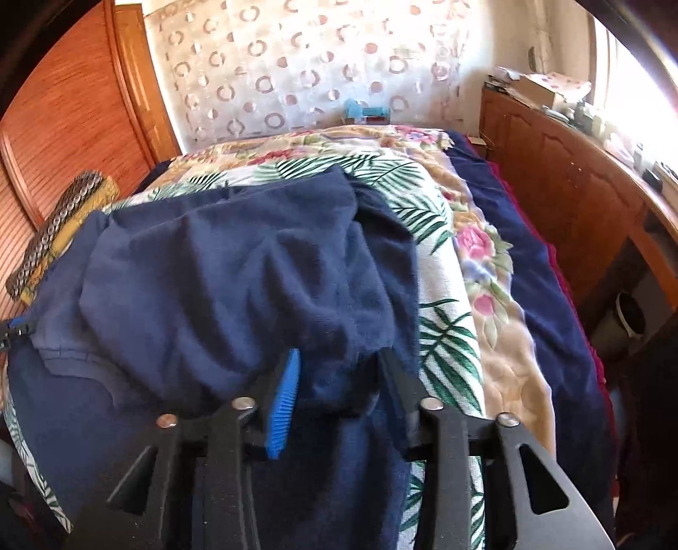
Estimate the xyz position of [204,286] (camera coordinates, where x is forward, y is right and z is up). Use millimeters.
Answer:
(139, -74, 3)

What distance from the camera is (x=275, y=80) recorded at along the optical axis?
1405mm

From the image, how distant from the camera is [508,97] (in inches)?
39.79

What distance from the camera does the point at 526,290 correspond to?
48.7 cm

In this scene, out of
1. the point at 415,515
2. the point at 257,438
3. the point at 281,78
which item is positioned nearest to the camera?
the point at 257,438

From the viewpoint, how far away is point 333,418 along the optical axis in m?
0.123

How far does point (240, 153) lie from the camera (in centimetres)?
109.1

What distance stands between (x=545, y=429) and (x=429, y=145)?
1070mm

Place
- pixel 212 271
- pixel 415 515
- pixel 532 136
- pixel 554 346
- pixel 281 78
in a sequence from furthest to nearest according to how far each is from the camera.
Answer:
pixel 281 78 > pixel 532 136 > pixel 554 346 > pixel 212 271 > pixel 415 515

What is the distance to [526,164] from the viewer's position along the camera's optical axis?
3.432 ft

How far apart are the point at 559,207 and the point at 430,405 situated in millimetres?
1327

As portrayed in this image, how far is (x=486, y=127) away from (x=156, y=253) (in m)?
2.005

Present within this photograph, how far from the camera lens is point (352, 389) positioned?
12.2 centimetres

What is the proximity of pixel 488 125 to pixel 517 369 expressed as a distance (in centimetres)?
173.3

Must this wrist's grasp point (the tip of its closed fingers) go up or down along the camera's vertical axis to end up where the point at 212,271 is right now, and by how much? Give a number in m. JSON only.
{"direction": "up", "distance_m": 0.048}

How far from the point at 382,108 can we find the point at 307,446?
6.320 ft

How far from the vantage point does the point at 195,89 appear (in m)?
1.402

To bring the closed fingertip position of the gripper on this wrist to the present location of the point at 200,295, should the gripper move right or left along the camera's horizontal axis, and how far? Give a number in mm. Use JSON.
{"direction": "left", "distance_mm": 77}

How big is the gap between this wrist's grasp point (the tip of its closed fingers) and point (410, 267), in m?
0.090

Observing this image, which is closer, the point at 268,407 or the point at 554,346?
the point at 268,407

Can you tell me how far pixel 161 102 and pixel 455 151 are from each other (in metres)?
2.167

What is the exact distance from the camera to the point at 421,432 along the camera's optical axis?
0.224ft

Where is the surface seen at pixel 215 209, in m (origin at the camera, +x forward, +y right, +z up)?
(0.174, -0.087, 0.060)

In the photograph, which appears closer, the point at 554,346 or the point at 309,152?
the point at 554,346

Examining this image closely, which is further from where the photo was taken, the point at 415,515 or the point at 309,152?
the point at 309,152

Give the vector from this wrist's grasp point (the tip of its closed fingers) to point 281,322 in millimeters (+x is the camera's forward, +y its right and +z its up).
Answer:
(2, -28, 21)

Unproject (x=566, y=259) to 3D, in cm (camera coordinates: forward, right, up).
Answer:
(86.5, 102.7, 14.5)
